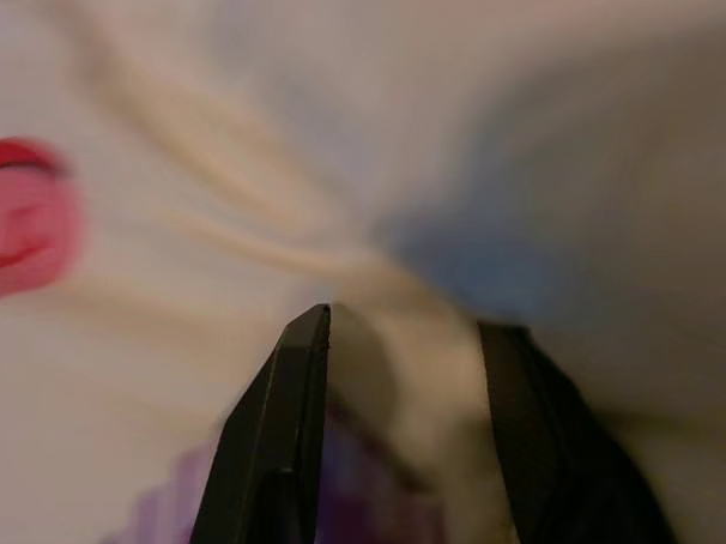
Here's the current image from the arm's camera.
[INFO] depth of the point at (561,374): 8 centimetres
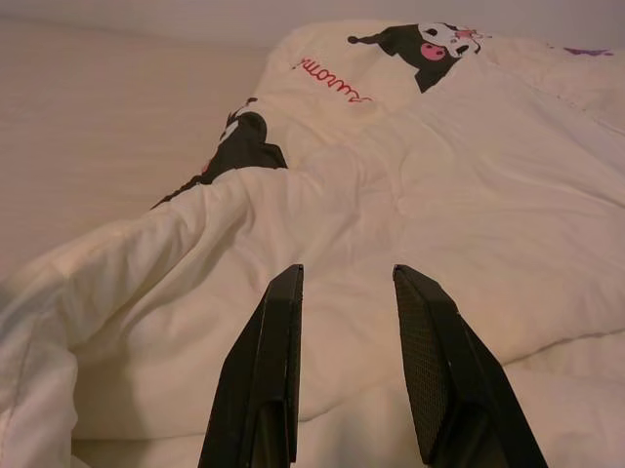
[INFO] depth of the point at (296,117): 54 centimetres
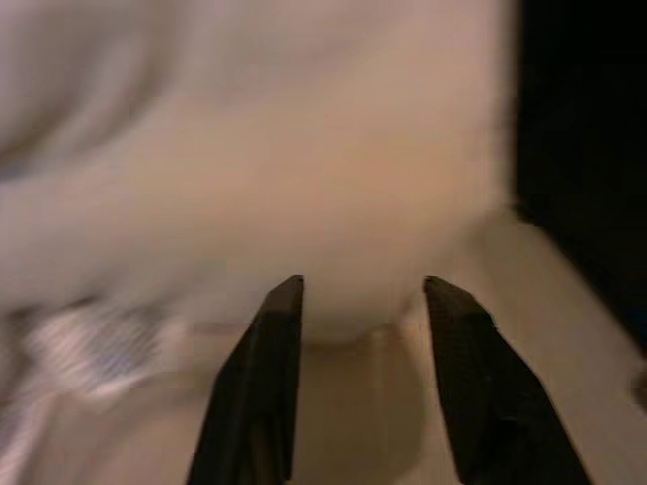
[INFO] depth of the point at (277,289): 10 centimetres
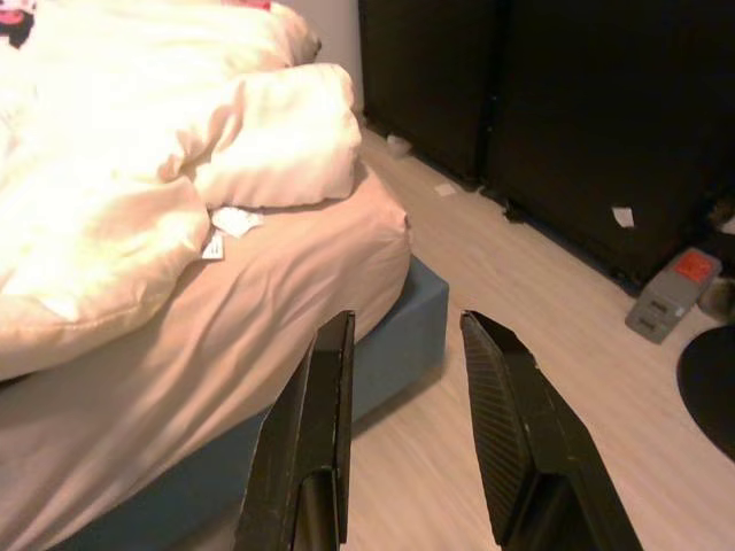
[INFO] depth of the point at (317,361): 9 centimetres
